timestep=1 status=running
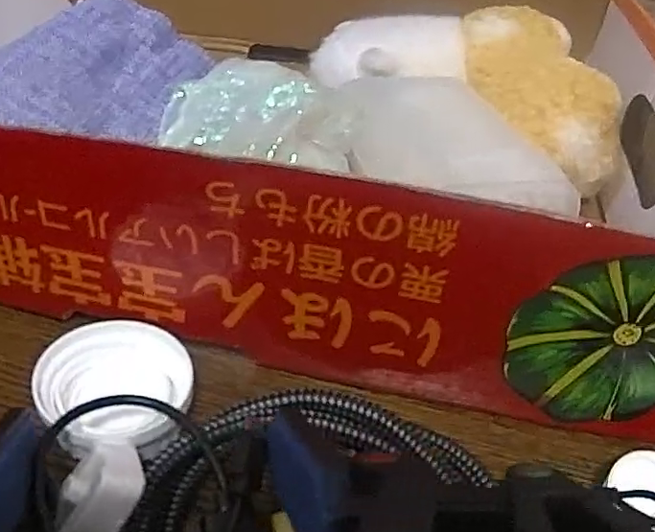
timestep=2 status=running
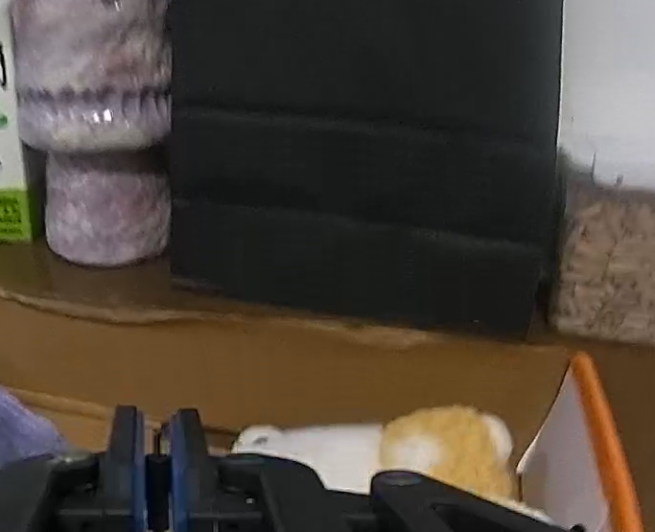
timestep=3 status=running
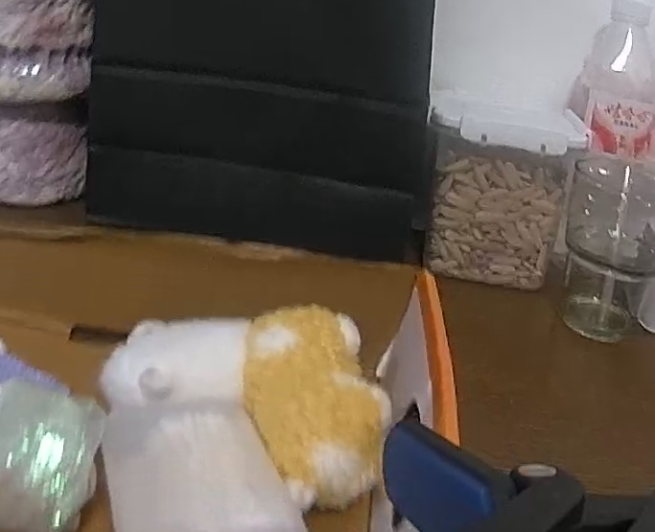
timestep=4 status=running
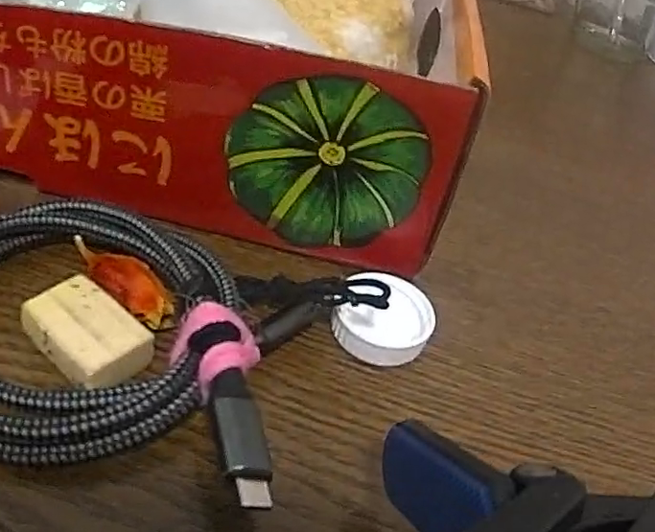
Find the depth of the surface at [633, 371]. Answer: The camera is 22.4 centimetres from the surface at [633, 371].
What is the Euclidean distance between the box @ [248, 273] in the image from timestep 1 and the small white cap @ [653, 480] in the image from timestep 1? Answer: About 12.3 centimetres.
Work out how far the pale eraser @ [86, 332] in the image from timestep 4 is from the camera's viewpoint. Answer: Estimated at 17.1 centimetres.
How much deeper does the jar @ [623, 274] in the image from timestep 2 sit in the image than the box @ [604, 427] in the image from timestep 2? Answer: 19.0 centimetres more distance.
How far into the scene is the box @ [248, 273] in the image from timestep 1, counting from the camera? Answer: About 17.8 centimetres from the camera.
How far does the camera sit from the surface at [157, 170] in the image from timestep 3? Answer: About 52.9 centimetres from the camera.
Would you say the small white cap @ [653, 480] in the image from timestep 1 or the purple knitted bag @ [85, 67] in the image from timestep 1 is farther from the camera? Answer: The purple knitted bag is further away.
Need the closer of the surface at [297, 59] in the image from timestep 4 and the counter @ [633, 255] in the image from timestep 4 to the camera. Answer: Closer: the surface at [297, 59] in the image from timestep 4
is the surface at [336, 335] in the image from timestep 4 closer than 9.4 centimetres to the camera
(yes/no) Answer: no
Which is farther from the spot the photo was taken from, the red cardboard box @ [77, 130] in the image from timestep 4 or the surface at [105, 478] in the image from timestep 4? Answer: I'd go with the red cardboard box @ [77, 130] in the image from timestep 4.
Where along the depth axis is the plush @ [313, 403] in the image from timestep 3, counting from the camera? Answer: I'd say 28.6 centimetres.
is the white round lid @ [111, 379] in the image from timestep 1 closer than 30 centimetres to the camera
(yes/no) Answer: yes
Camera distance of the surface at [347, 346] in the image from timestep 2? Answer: It's roughly 31.0 centimetres from the lens.
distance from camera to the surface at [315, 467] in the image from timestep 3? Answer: About 27.2 centimetres.
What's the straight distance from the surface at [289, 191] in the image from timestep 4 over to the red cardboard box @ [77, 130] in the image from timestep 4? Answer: Somewhere around 6.8 centimetres.
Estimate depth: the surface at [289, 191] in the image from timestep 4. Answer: Approximately 21.3 centimetres.
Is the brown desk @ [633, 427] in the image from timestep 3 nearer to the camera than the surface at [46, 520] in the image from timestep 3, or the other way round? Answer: The nearer one is the surface at [46, 520] in the image from timestep 3.
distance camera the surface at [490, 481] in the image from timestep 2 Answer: Its depth is about 24.6 centimetres.
